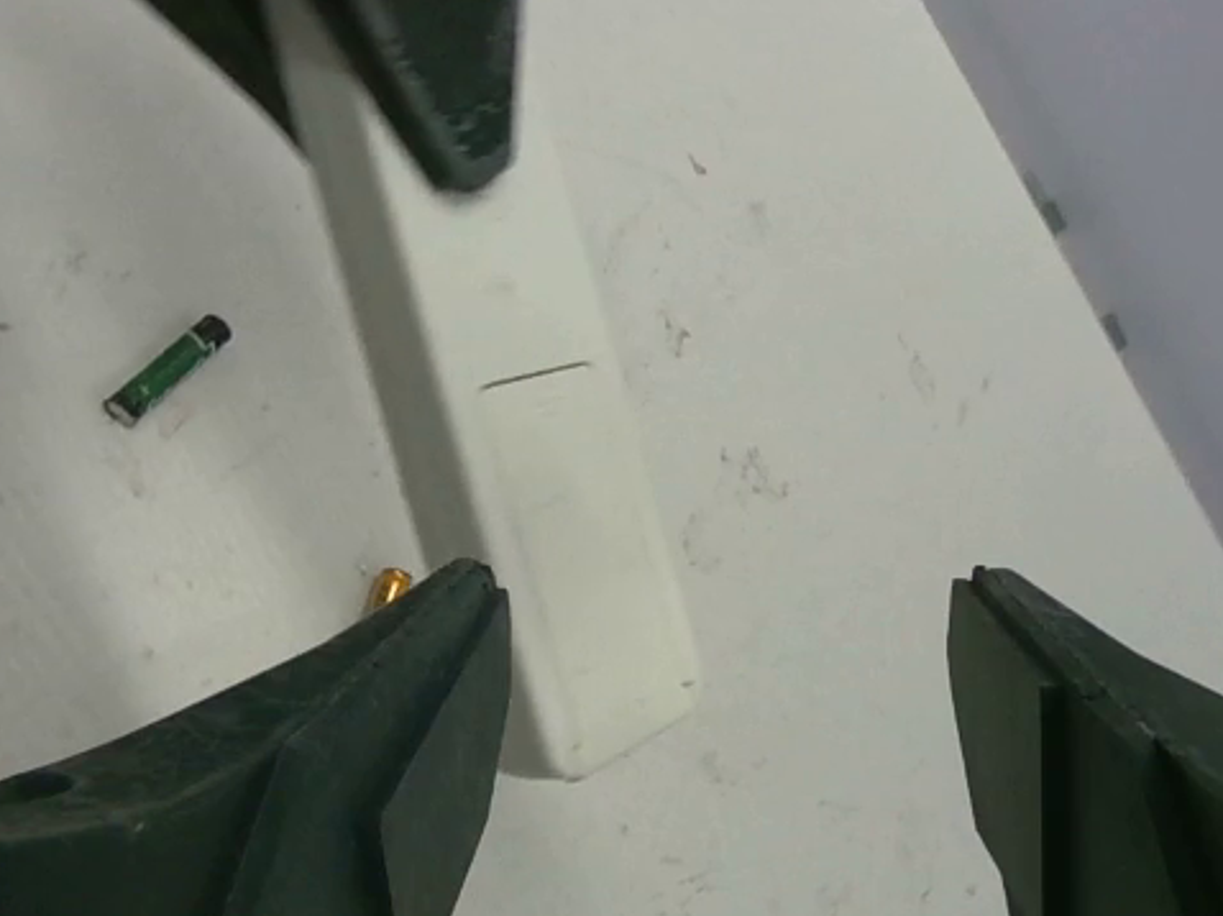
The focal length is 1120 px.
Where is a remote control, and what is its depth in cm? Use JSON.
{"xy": [530, 443], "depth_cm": 16.8}
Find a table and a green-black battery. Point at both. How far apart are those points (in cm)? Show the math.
Table: pixel (799, 341), depth ≈ 53.0 cm
Green-black battery: pixel (167, 372), depth ≈ 32.6 cm
Gap across the image ≈ 19.7 cm
Depth gap = 53.0 - 32.6 = 20.4 cm
Straight-line distance = √(gap across the image² + depth gap²) = √(19.7² + 20.4²) = 28.4 cm
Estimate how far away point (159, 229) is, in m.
0.347
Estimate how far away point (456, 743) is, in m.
0.118
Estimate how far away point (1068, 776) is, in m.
0.094
